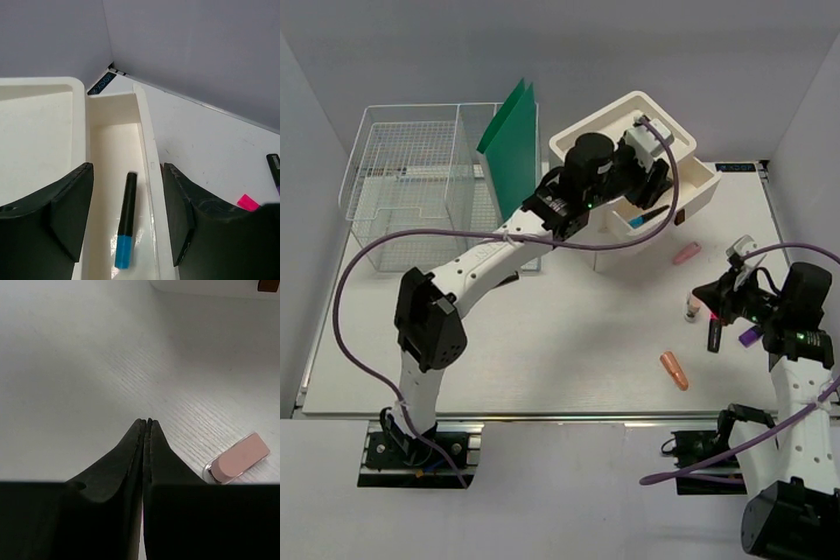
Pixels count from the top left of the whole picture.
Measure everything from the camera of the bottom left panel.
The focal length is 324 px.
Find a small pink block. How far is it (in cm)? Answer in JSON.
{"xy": [239, 456], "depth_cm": 27.8}
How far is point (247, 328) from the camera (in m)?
0.37
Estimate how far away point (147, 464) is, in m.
0.09
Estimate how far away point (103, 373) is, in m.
0.36
